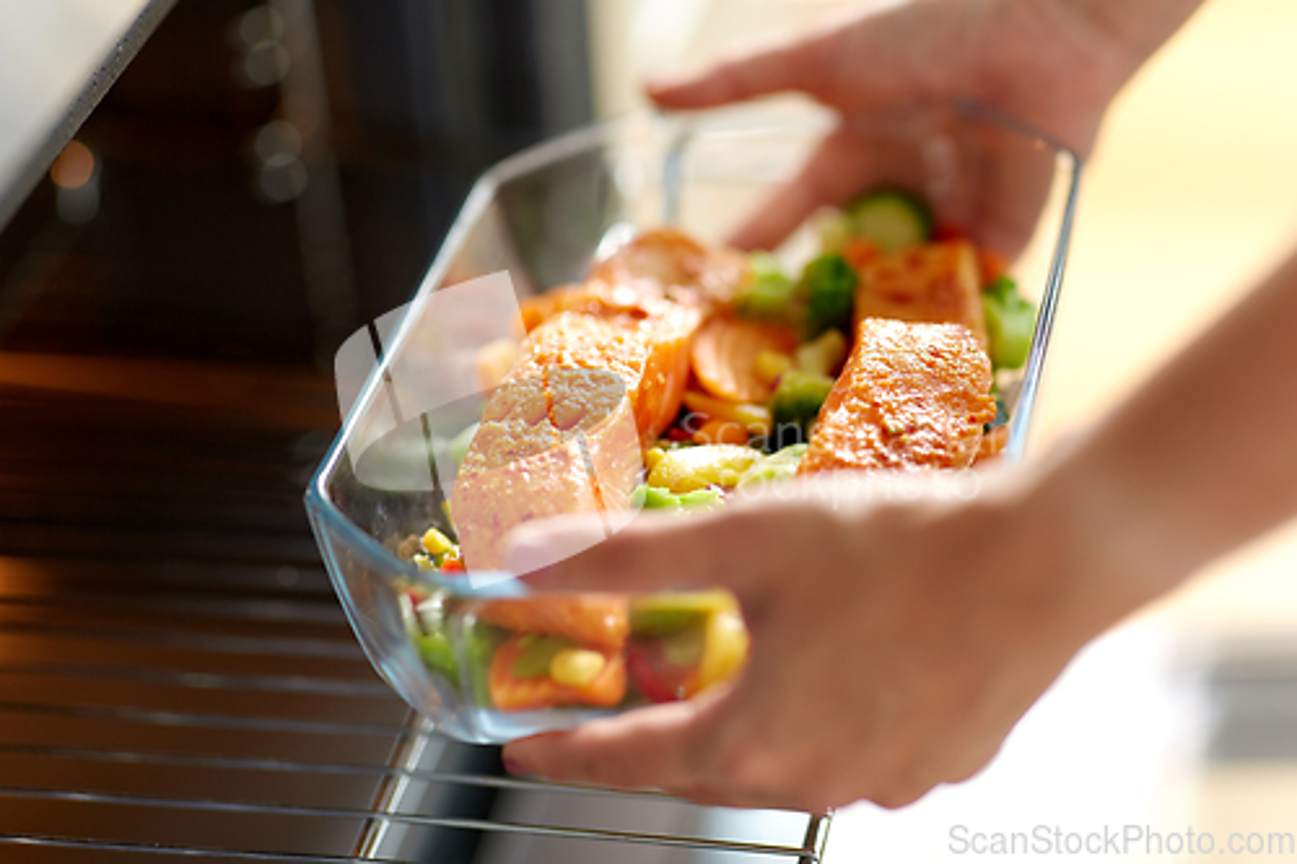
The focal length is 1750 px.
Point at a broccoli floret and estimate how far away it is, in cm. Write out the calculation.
Location: (1007, 323)
Endpoints: (1002, 276), (1015, 367)
Apparent size = √((1015 − 1002)² + (367 − 276)²) = 92 px
Real size ≈ 2.9 cm
Distance from the camera = focal length × real size ÷ apparent size = 1750 × 2.9 ÷ 92 = 55.2 cm
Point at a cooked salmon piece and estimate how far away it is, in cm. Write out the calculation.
Location: (569, 426)
Endpoints: (460, 540), (680, 310)
Apparent size = √((680 − 460)² + (540 − 310)²) = 318 px
Real size ≈ 8.9 cm
Distance from the camera = focal length × real size ÷ apparent size = 1750 × 8.9 ÷ 318 = 49.0 cm
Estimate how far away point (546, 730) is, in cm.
46.2
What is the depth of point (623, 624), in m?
0.428
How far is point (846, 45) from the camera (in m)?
0.672
